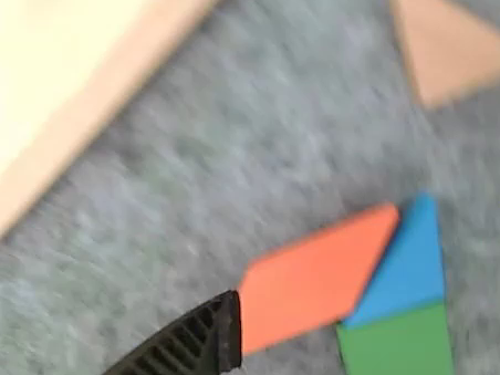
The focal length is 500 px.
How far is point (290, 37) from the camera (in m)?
0.137
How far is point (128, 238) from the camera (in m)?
0.154
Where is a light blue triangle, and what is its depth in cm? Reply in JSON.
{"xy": [409, 267], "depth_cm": 15.5}
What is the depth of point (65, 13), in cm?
13.0
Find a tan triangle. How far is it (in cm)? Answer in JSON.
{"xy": [448, 45], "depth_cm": 13.3}
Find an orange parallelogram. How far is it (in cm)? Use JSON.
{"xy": [315, 278], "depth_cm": 15.5}
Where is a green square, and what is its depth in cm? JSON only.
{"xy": [397, 354], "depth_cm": 16.6}
